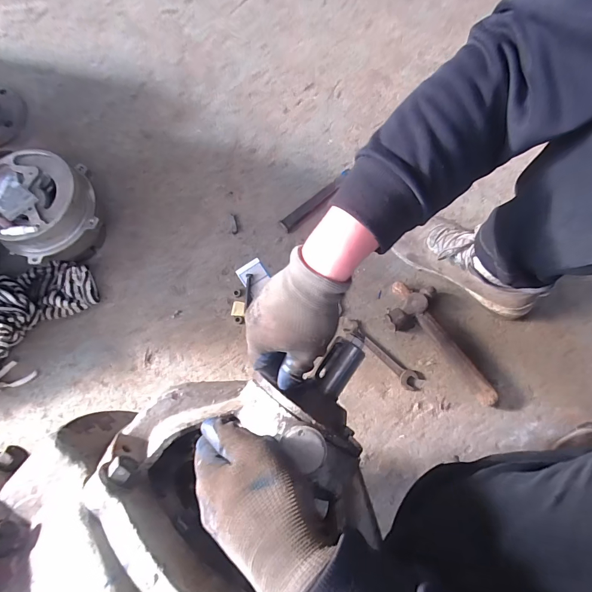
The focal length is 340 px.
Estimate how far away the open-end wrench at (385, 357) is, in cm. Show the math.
Edges: (342, 321), (420, 387)
Actual size across the line of sight: about 20.1 cm
Apparent size = sqrt((420 - 342)^2 + (387 - 321)^2) = 102 px
Depth = focal length * actual size / apparent size = 340 * 20.1 / 102 = 67.0 cm
